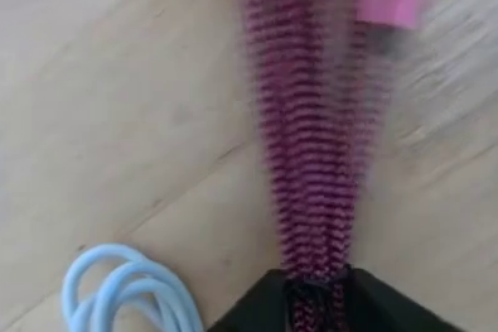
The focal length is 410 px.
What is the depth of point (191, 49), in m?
0.092
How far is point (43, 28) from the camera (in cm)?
9.2
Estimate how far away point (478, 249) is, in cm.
9.8
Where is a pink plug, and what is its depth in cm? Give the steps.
Pixel: (390, 5)
Opposite edges: (358, 4), (420, 4)
Span in pixels = 420 - 358 = 62 px
True span ≈ 1.4 cm
Depth = focal length * true span / span in pixels = 410 * 1.4 / 62 = 9.3 cm
